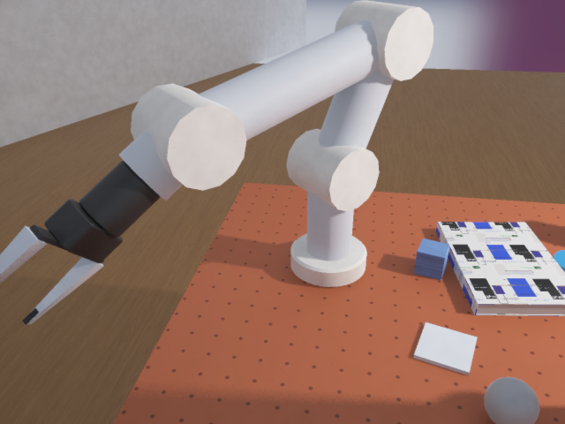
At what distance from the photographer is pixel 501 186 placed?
8.378ft

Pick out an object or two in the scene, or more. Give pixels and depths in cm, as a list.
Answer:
- ball (511, 402): 54.1 cm
- block (431, 259): 80.1 cm
- tile (446, 348): 67.2 cm
- book (504, 268): 80.0 cm

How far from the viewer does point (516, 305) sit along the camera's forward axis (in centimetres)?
72.9

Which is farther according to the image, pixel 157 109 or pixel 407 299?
pixel 407 299

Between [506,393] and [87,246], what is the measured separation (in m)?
0.479

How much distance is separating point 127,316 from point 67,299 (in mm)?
256

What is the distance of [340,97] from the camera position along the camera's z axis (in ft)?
2.352

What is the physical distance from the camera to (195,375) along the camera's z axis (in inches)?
25.27

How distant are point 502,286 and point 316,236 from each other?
0.290 meters

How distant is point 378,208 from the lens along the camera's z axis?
102.5 cm

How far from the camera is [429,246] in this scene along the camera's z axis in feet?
2.682

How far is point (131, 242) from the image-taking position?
212.8 cm

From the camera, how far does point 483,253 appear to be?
2.756 ft

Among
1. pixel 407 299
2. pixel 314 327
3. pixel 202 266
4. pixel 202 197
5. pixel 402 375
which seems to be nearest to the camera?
pixel 402 375

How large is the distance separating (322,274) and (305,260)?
39mm

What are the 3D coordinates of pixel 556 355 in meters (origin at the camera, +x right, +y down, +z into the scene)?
(0.362, 0.190, 0.666)

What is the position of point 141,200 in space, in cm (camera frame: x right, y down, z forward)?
(-15.4, -1.2, 55.1)

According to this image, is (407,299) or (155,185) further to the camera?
(407,299)
